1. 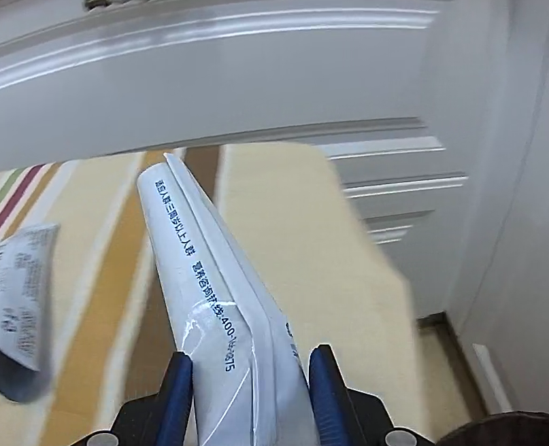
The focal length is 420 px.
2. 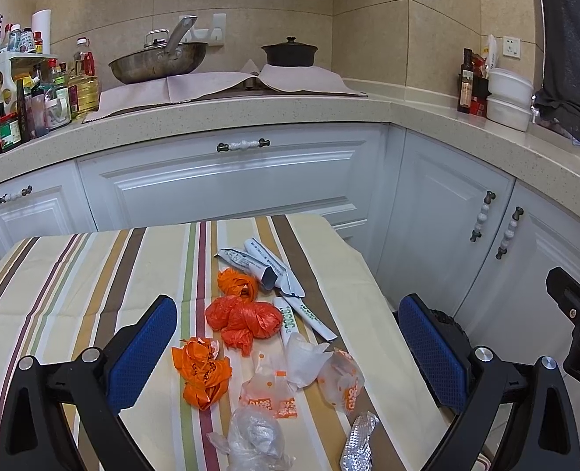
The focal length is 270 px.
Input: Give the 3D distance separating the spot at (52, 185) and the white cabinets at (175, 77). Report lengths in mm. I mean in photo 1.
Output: around 185 mm
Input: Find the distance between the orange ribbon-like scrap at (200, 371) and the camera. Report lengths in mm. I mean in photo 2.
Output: around 227 mm
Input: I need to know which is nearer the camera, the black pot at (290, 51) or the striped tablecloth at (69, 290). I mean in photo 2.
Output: the striped tablecloth
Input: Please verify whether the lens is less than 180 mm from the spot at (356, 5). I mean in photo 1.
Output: no
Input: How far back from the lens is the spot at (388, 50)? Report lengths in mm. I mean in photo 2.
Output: around 707 mm
